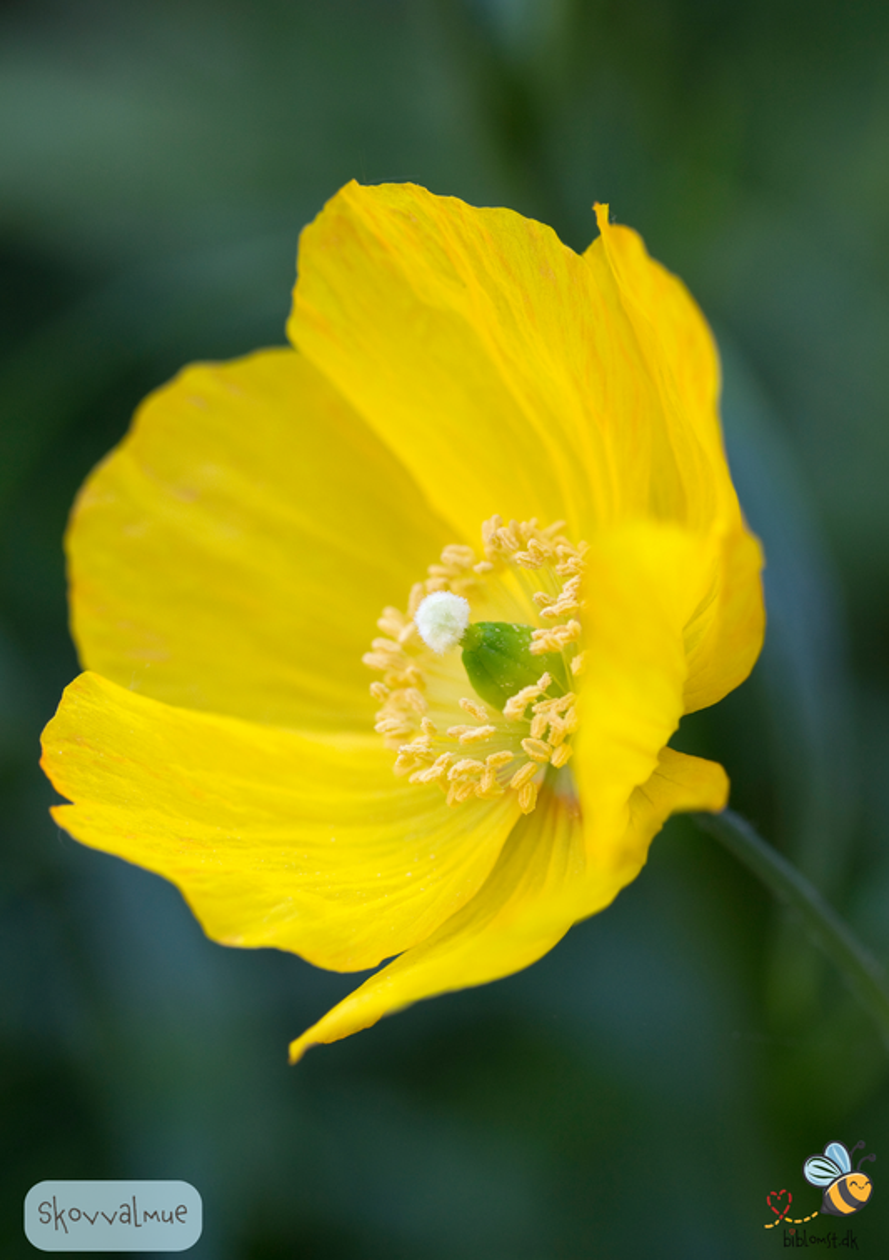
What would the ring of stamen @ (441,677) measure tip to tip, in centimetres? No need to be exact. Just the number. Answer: 2
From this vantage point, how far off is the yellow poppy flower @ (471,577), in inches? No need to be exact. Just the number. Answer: 5
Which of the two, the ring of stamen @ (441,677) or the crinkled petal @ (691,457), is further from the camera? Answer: ring of stamen
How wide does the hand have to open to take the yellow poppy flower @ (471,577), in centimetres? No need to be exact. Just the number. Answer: 6
